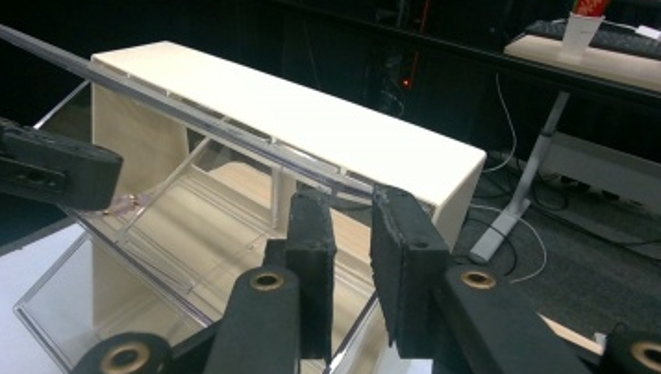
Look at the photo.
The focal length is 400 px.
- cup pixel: column 586, row 23
